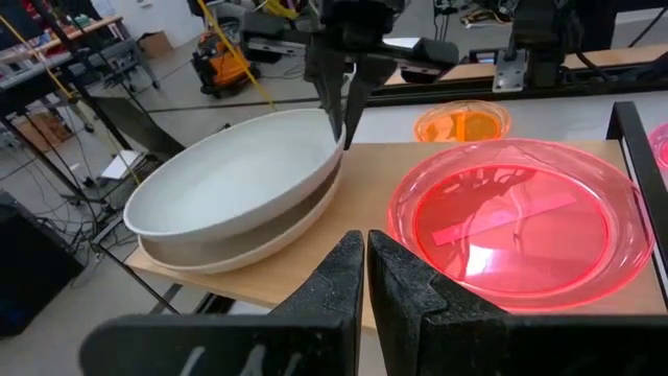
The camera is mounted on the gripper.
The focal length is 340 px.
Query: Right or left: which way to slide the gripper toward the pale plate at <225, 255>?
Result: left
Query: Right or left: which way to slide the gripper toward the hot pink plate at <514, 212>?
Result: right
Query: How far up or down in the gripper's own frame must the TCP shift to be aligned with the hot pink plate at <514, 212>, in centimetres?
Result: down: 4.2 cm
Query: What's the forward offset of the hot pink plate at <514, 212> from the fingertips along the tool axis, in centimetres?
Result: 12.6 cm
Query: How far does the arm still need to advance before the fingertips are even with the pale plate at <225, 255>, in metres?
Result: 0.124 m
